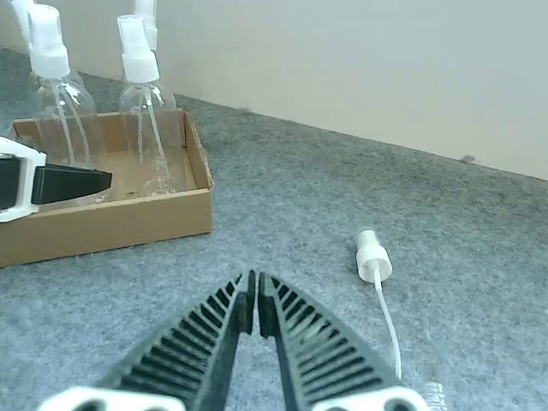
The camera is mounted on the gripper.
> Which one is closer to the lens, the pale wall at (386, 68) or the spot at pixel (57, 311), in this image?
spot at pixel (57, 311)
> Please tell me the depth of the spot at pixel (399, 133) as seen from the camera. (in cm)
42.6
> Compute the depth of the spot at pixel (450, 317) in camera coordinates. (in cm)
25.1
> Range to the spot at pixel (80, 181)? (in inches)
10.2
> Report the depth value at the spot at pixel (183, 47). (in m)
0.476
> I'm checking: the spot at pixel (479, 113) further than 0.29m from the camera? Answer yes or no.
Yes
